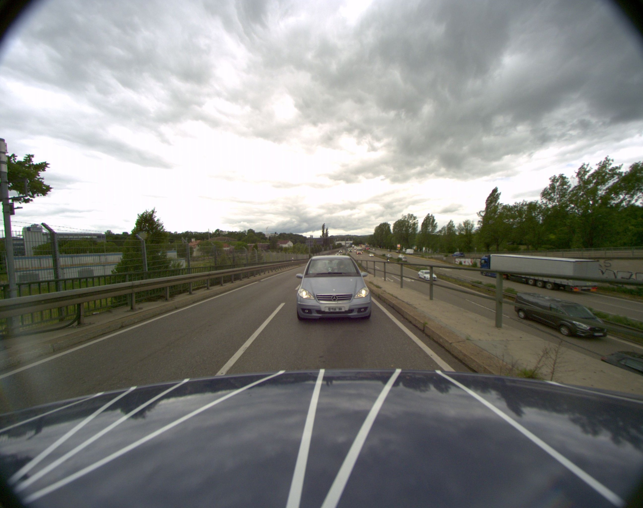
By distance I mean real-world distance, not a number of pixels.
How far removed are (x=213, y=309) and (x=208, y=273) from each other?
472cm

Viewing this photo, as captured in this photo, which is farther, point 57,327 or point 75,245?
point 75,245

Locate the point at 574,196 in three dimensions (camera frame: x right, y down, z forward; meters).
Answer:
(52.12, -12.48, 46.70)

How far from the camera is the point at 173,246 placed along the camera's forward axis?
9384 millimetres

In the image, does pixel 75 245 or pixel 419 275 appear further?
pixel 419 275

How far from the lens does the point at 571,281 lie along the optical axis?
1036 inches

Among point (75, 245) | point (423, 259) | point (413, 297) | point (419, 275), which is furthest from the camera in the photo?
point (423, 259)

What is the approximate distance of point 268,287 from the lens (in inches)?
499

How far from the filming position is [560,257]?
109ft

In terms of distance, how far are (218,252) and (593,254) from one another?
52.2 metres

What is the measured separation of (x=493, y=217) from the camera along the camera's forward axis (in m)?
58.3

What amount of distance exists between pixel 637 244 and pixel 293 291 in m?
50.3

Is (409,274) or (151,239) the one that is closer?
(151,239)

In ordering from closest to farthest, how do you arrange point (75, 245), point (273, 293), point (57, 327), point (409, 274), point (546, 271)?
point (57, 327) → point (75, 245) → point (273, 293) → point (546, 271) → point (409, 274)

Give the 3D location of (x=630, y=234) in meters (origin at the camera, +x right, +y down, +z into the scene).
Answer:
(42.78, -3.06, 31.34)

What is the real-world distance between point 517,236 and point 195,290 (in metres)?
59.4

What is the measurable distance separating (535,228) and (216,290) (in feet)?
199

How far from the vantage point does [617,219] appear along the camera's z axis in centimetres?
3906

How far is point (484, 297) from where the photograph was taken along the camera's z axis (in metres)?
25.7

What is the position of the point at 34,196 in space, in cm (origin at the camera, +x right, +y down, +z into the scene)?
(-764, -159, 598)

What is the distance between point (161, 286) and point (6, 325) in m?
3.56

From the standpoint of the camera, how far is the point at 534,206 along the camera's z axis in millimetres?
49236

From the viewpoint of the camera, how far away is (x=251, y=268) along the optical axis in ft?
59.1
